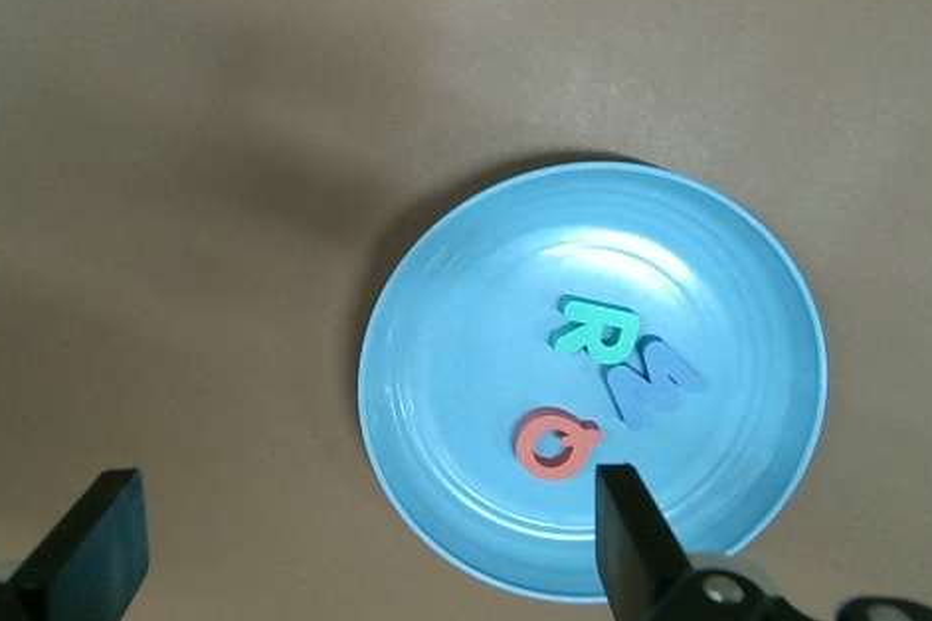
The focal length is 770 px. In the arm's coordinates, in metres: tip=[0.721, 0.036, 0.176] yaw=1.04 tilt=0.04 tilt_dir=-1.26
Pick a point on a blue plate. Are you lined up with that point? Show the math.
Blue plate: pixel (467, 293)
Spot straight below the gripper: (403, 286)
Offset right in the image ~ 0.028 m
Offset up in the image ~ -0.008 m
Image right, in the arm's axes = (cos(yaw), sin(yaw)) = (cos(1.04), sin(1.04)) = (0.506, 0.862)
Image up, in the arm's axes = (-sin(yaw), cos(yaw)) = (-0.862, 0.506)
Move = offset right * image right + offset up * image up = 0.028 * (0.506, 0.862) + (-0.008) * (-0.862, 0.506) = (0.021, 0.020) m
New position = tip + move = (0.721, 0.036) + (0.021, 0.020) = (0.742, 0.056) m
Length of the move = sqrt(0.021**2 + 0.020**2) = 0.029 m
Lined up (within 0.02 m)? 0.029 >= 0.02, so no
